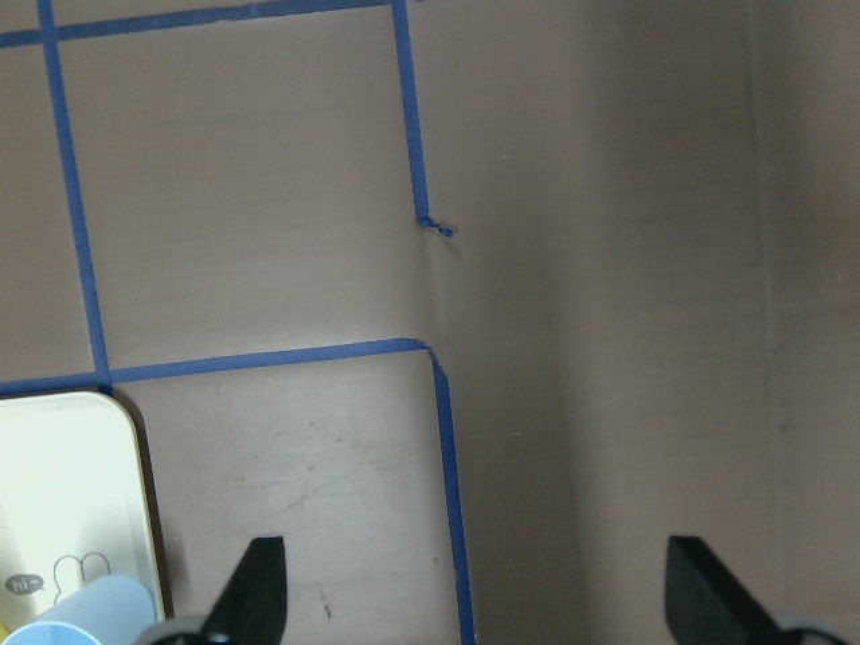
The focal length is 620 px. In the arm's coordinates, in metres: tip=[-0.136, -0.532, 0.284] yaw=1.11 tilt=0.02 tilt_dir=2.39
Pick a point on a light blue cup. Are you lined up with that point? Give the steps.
Light blue cup: pixel (112, 610)
Spot straight below the gripper: (448, 371)
Offset right in the image ≈ -0.222 m
Offset up in the image ≈ -0.147 m
Image right, in the arm's axes = (cos(yaw), sin(yaw)) = (cos(1.11), sin(1.11)) = (0.445, 0.896)
Image up, in the arm's axes = (-sin(yaw), cos(yaw)) = (-0.896, 0.445)
Move = offset right · image right + offset up · image up = -0.222 · (0.445, 0.896) + (-0.147) · (-0.896, 0.445) = (0.033, -0.264) m
Target = tip + move = (-0.136, -0.532) + (0.033, -0.264) = (-0.103, -0.796) m
Length of the move = √(0.033² + (-0.264)²) = 0.266 m
Lined up (within 0.02 m)? 0.266 ≥ 0.02, so no
